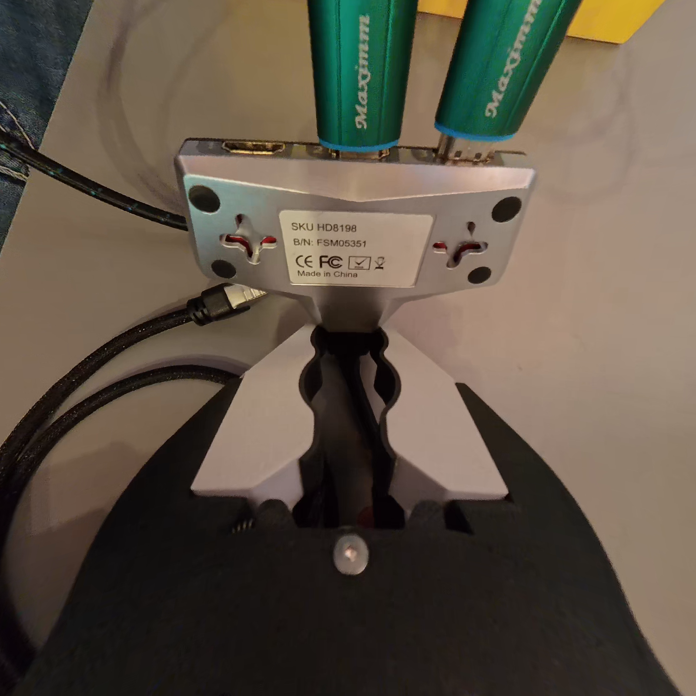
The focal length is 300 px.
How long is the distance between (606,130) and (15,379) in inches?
14.15

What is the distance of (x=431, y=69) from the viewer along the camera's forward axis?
189 millimetres

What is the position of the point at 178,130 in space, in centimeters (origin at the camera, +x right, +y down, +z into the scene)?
(-9.6, -12.4, 17.1)

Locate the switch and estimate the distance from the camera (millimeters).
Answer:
[355,187], 78 millimeters

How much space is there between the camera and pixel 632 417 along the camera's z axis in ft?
0.519

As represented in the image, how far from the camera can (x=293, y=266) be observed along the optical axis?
9.5 cm

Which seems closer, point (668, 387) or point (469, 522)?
point (469, 522)

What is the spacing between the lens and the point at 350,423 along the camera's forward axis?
150 mm

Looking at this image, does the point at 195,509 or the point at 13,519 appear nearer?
the point at 195,509

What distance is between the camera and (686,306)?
171mm

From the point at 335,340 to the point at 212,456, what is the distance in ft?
0.237

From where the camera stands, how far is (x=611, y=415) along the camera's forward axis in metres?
0.158

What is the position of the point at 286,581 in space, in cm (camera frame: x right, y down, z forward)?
(-1.0, 3.6, 4.6)

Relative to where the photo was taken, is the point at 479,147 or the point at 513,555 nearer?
the point at 513,555

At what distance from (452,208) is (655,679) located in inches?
3.71

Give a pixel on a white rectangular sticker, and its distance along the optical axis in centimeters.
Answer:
[355, 248], 9.0 centimeters

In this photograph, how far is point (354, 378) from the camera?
0.149m

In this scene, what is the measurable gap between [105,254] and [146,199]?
0.121 feet

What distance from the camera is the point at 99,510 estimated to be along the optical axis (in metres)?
0.136
